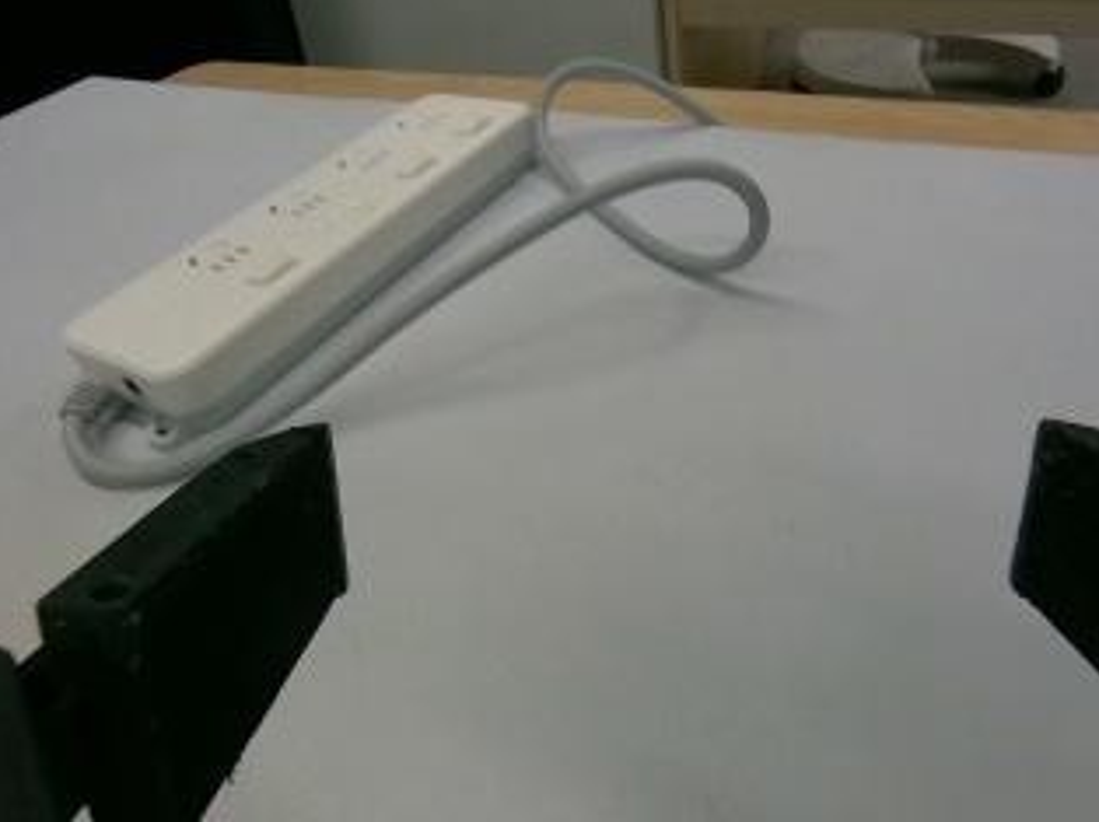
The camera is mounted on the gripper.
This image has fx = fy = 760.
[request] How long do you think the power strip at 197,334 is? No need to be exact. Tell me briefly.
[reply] The real-world length of the power strip at 197,334 comes to approximately 21 cm.
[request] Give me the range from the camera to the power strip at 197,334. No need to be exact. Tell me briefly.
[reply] The camera sees the power strip at 197,334 at a depth of 26 cm.
